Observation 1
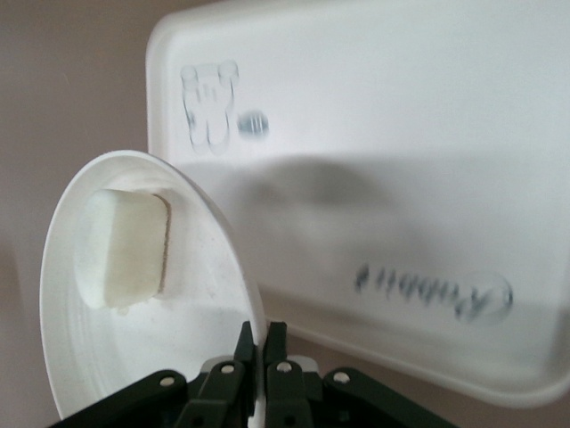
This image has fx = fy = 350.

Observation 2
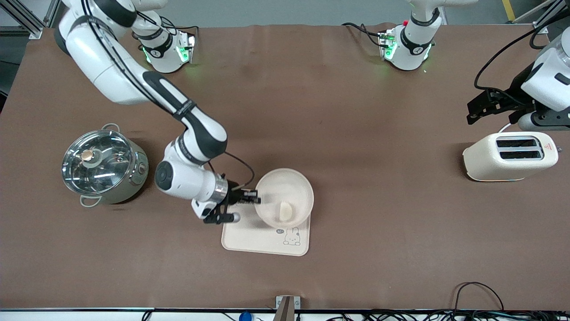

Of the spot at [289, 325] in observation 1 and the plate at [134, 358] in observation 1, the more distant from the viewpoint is the spot at [289, 325] in observation 1.
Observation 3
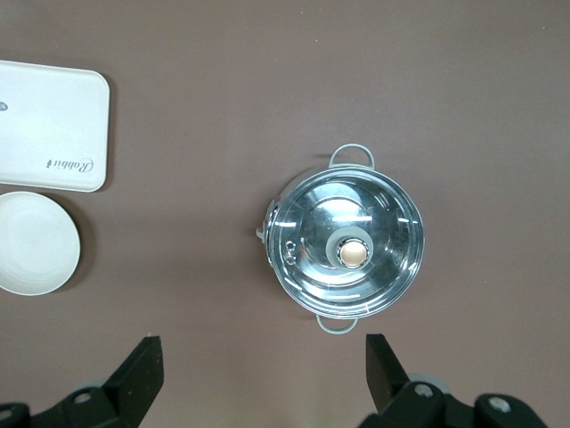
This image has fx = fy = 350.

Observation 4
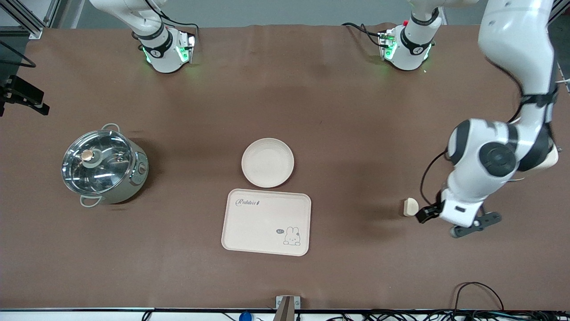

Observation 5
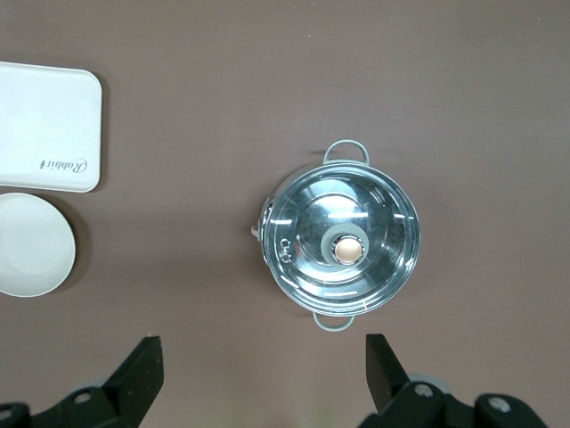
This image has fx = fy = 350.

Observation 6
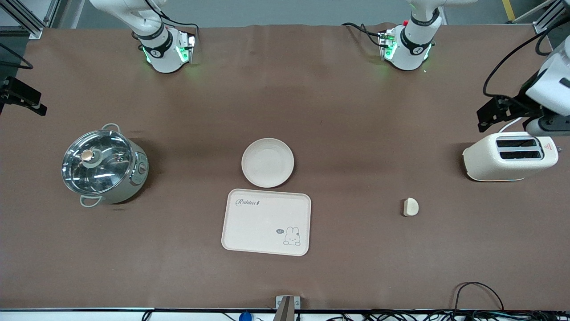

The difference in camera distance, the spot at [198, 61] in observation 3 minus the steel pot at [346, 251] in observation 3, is 14.0 centimetres.
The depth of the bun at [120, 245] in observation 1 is 18.4 centimetres.
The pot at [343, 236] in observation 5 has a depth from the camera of 48.8 centimetres.
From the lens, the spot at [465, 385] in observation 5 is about 70.7 centimetres away.
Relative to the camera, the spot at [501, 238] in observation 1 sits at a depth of 18.0 centimetres.
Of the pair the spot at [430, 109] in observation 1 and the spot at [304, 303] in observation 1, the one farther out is the spot at [304, 303] in observation 1.
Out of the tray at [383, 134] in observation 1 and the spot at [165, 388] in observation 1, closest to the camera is the spot at [165, 388] in observation 1.
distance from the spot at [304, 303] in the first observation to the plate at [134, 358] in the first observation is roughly 11.8 centimetres
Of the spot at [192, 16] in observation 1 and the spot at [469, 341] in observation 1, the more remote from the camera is the spot at [192, 16] in observation 1.
